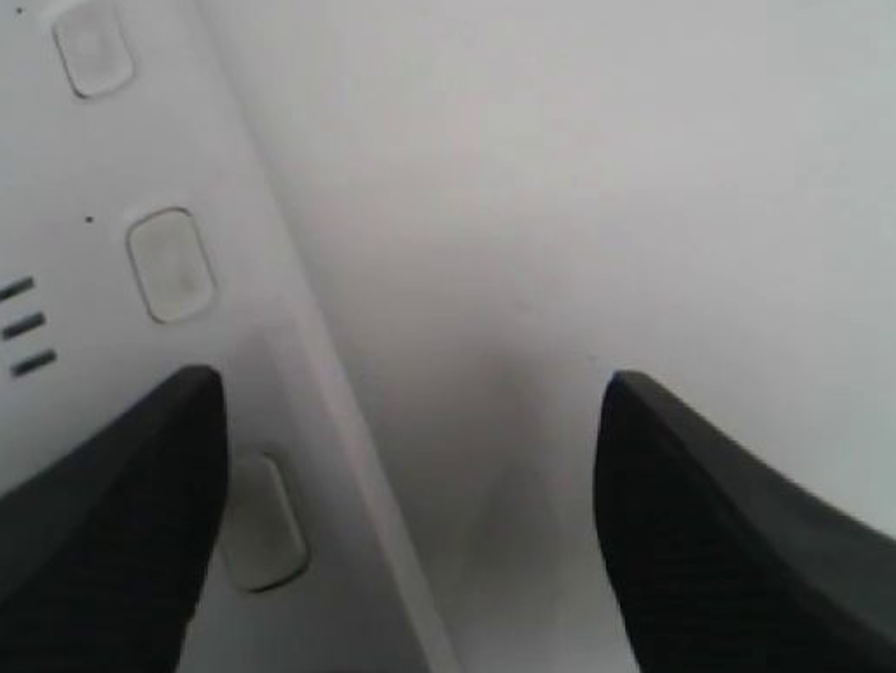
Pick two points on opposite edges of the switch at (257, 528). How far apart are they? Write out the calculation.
Physical size ≈ 1.8 cm
Opposite edges: (232, 459), (278, 586)
Size in pixels = √((278 − 232)² + (586 − 459)²) = 135 px
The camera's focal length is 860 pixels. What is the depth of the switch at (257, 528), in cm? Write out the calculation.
Distance from the camera = focal length × physical size ÷ size in pixels = 860 × 1.8 ÷ 135 = 11.5 cm
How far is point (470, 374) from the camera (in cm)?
14.9
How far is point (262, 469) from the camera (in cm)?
12.4
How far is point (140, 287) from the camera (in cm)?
13.3
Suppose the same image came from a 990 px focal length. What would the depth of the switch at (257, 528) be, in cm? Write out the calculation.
Distance from the camera = focal length × physical size ÷ size in pixels = 990 × 1.8 ÷ 135 = 13.2 cm
